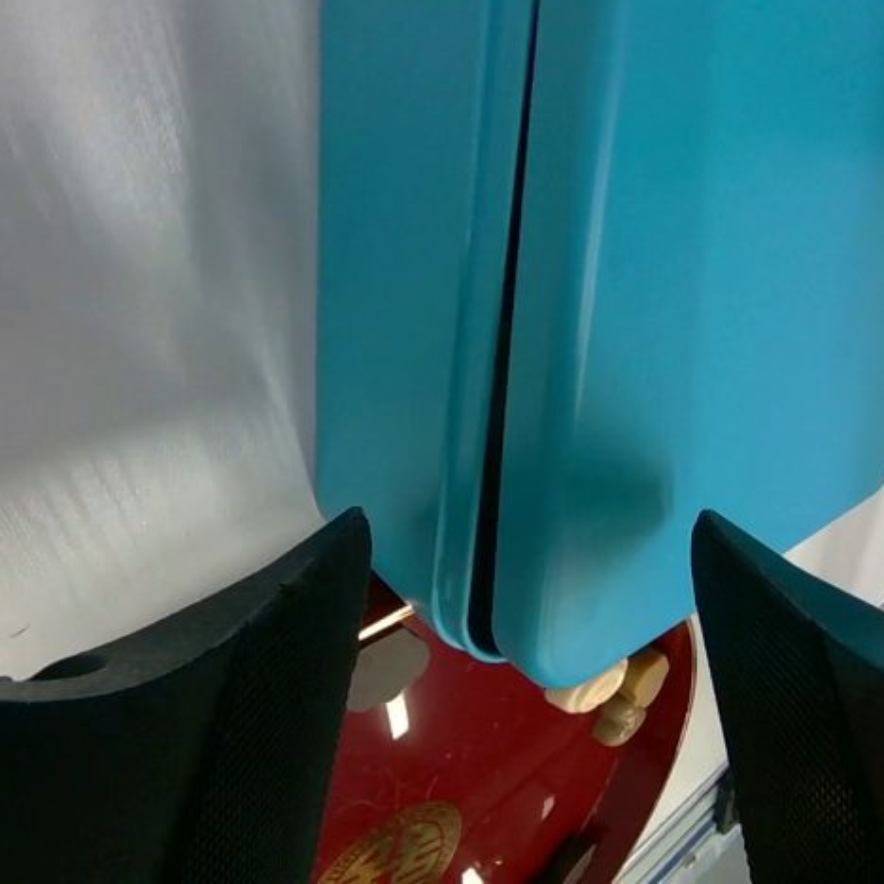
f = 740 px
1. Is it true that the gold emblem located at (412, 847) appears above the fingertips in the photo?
no
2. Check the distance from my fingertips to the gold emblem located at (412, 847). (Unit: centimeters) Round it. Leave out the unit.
19
